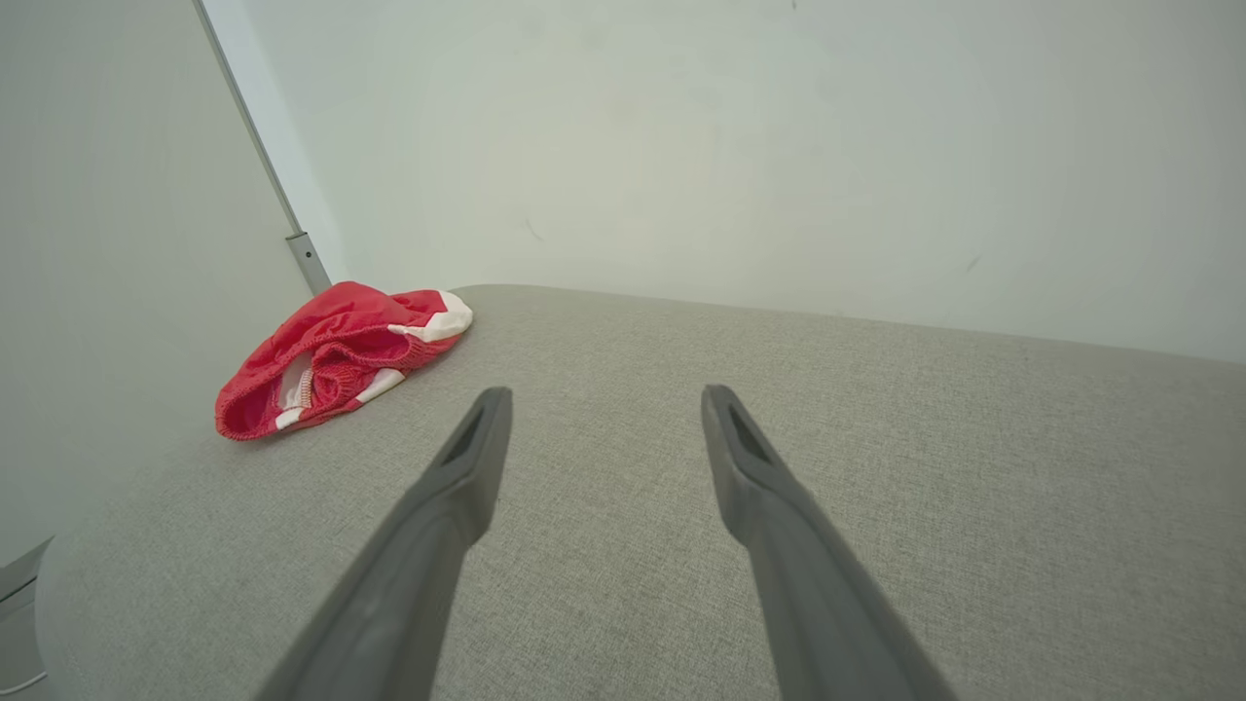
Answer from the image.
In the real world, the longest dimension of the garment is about 22.9 centimetres.
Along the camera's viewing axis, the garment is 36.8 centimetres out.
